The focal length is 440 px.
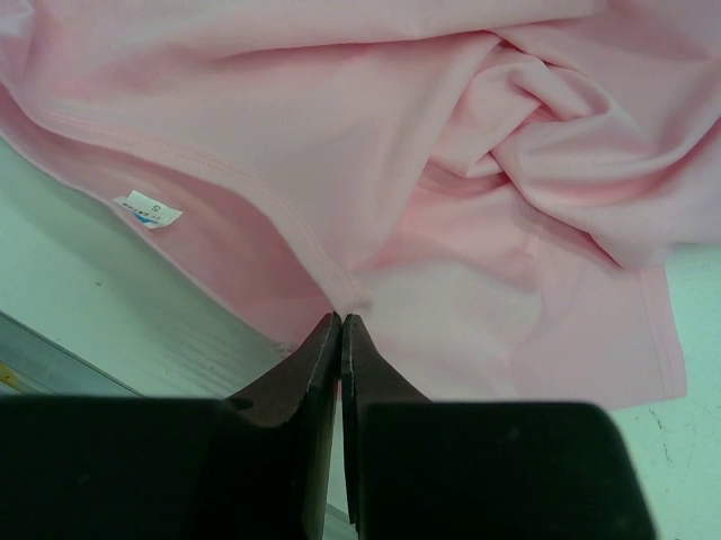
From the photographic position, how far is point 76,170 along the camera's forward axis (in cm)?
21.7

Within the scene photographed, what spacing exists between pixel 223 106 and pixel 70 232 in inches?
3.98

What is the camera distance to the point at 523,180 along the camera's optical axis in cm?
23.8

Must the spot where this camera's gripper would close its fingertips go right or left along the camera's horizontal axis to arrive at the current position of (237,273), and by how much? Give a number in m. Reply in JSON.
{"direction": "left", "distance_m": 0.058}

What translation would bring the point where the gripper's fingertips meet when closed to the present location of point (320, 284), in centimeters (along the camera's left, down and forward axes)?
(1.3, -1.3, 6.1)

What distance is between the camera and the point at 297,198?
0.714ft

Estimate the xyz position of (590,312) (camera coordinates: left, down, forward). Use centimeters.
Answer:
(-13.7, 2.1, 26.2)

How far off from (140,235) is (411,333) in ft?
0.49

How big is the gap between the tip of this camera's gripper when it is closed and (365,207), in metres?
0.09

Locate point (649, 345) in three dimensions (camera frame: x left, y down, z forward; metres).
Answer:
(-0.178, 0.043, 0.269)

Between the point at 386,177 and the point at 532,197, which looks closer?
the point at 386,177

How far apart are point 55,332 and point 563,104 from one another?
29.0 centimetres

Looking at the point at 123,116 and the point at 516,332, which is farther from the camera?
the point at 516,332

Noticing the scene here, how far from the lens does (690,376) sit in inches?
10.86

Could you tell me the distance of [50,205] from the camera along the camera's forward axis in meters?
0.22

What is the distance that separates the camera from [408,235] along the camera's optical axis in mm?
239

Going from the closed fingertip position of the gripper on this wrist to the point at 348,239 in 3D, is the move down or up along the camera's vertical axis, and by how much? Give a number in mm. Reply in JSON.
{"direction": "up", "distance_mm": 35}

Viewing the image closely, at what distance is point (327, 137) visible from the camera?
21.9 cm

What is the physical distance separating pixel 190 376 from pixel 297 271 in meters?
0.08

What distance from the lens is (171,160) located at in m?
0.21

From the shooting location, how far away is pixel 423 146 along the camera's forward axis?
0.719ft

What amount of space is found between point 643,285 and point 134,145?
0.971 ft

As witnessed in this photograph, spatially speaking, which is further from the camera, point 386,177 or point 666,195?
point 666,195

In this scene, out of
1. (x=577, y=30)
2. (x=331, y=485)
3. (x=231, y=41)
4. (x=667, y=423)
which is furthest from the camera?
(x=667, y=423)

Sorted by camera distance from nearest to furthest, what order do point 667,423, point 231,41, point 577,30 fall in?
point 231,41 < point 577,30 < point 667,423

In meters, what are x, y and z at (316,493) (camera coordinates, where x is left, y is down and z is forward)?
(0.007, 0.033, 0.067)

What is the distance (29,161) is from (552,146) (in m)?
0.27
